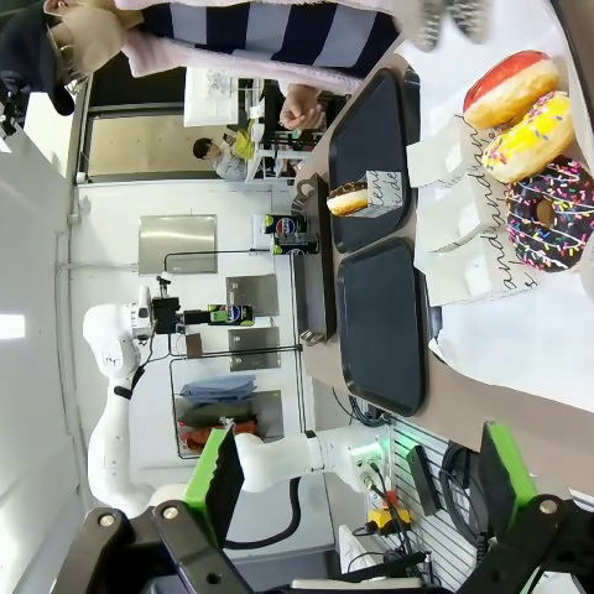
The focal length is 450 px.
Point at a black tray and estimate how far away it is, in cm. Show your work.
Position in the image: (383, 347)
Edge pixels: (377, 245), (384, 409)
Size in the image = √((384 − 377)² + (409 − 245)²) = 164 px
Real size ≈ 27.1 cm
Distance = focal length × real size / size in the image = 450 × 27.1 / 164 = 74.4 cm
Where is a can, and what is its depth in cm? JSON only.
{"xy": [277, 223], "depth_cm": 110.0}
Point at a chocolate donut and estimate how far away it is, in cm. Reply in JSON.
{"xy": [552, 204], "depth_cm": 30.9}
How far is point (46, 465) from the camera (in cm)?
250.3
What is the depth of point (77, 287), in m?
3.226
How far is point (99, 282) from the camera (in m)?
3.281
